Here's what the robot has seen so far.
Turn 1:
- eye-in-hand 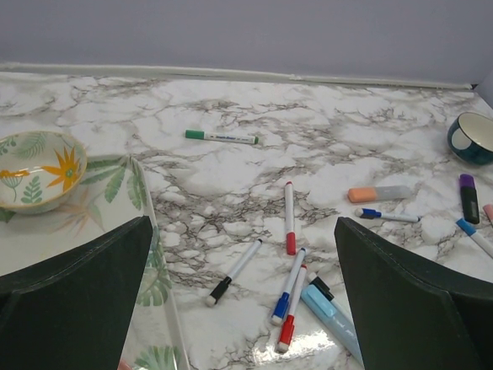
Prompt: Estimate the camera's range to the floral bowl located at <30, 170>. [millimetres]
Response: 441 mm.

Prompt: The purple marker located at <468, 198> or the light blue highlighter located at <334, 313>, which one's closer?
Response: The light blue highlighter, it seems.

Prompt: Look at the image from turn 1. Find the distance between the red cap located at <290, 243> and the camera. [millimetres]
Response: The red cap located at <290, 243> sits about 454 mm away.

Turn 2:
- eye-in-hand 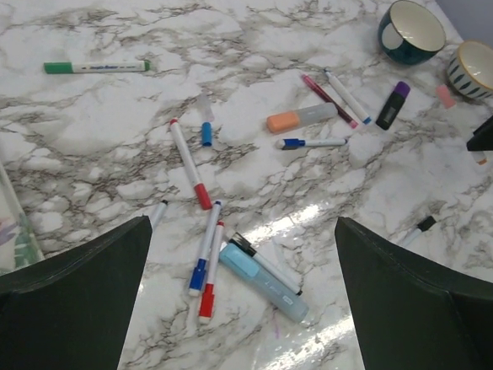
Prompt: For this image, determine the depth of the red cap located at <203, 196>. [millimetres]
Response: I'd say 392 mm.

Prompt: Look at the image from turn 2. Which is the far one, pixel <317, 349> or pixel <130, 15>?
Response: Pixel <130, 15>, by depth.

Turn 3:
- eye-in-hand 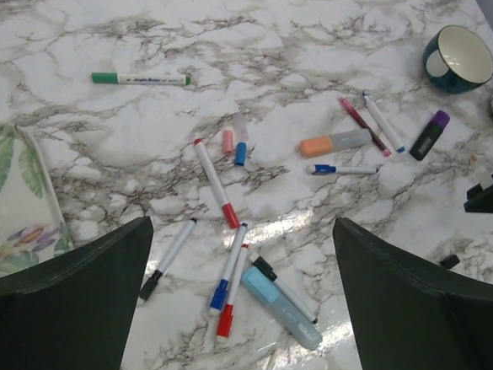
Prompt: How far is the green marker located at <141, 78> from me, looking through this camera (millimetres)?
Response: Maybe 430 mm.

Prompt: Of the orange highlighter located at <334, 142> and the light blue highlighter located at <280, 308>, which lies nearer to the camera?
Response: The light blue highlighter is closer.

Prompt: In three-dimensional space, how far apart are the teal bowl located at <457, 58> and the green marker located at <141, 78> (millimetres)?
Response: It's about 496 mm.

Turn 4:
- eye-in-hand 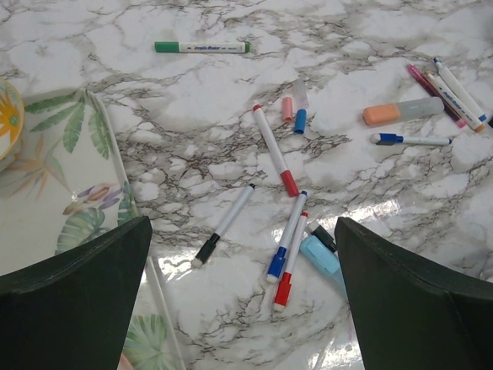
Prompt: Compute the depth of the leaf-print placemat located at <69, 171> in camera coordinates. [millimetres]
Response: 367 mm or so.

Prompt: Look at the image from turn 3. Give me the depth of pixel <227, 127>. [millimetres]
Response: Approximately 449 mm.

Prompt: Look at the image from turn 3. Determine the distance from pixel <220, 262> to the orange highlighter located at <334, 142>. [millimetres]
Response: Looks like 228 mm.

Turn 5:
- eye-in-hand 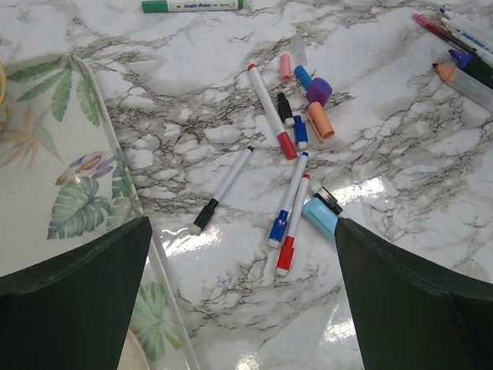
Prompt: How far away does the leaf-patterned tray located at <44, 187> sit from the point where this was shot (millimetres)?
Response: The leaf-patterned tray located at <44, 187> sits about 340 mm away.

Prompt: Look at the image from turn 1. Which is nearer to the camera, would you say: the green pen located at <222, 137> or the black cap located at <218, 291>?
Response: The black cap is nearer the lens.

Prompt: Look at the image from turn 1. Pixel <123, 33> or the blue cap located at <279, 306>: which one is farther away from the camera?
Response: Pixel <123, 33> is the farther one.

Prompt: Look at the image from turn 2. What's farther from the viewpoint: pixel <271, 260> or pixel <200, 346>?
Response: Pixel <271, 260> sits farther back.

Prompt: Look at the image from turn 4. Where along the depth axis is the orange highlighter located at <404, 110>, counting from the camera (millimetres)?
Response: 423 mm, roughly.

